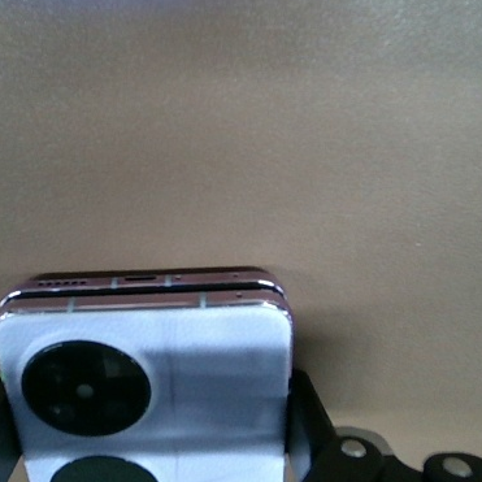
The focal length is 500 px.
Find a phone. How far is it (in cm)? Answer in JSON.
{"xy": [147, 398], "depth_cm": 12.7}
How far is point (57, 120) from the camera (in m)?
0.115
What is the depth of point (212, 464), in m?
0.138
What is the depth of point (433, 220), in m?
0.123
